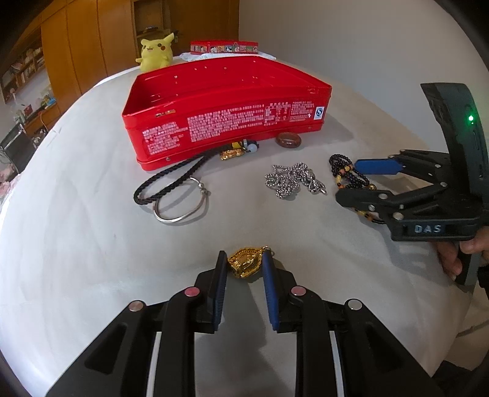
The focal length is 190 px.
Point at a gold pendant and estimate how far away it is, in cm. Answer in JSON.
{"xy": [246, 263], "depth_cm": 11.7}
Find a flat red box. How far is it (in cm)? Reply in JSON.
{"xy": [225, 47], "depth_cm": 53.8}
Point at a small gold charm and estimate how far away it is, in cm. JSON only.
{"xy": [231, 153], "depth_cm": 18.6}
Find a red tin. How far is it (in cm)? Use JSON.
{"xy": [226, 122], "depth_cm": 17.3}
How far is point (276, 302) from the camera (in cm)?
7.3
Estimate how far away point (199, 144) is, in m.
0.179
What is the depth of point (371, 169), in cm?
17.5
